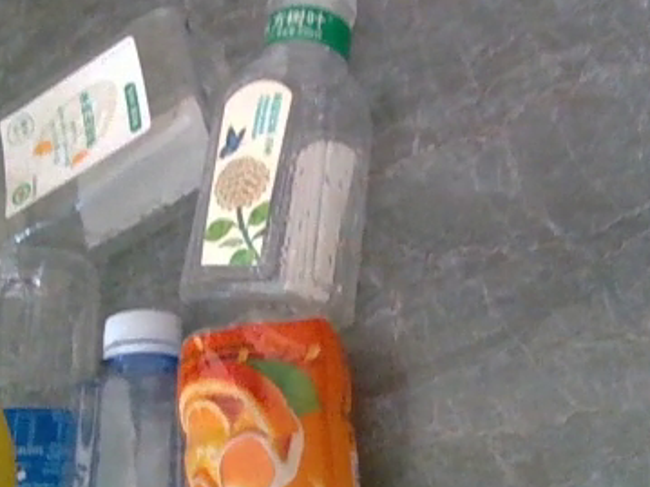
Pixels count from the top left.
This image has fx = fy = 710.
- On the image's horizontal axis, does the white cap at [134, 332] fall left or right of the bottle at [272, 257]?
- left
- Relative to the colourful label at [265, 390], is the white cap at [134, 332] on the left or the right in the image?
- left
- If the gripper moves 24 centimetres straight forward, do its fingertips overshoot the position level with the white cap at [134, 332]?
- yes
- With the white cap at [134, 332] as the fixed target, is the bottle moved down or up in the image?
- down
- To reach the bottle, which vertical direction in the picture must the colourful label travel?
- up
